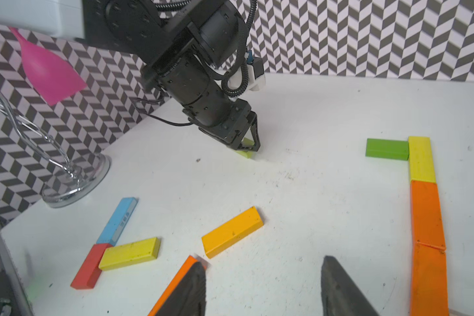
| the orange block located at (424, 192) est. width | 3.5 centimetres |
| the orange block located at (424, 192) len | 8.3 centimetres |
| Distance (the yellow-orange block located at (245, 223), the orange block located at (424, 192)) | 23.9 centimetres |
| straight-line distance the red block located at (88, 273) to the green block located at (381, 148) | 47.8 centimetres |
